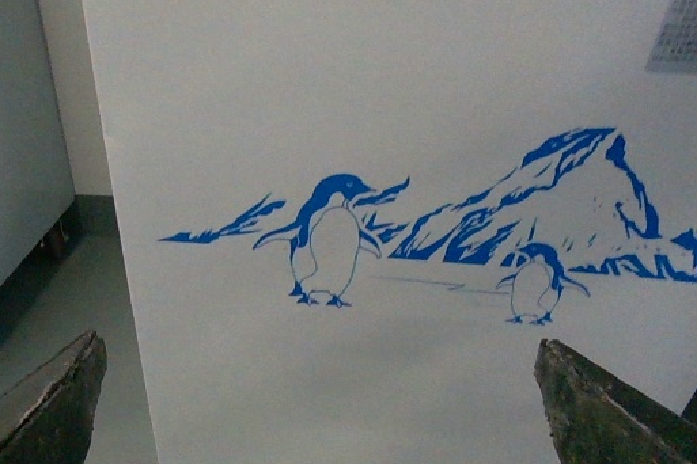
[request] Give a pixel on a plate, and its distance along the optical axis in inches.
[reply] Plate not found.
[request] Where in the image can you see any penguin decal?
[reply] 329,242
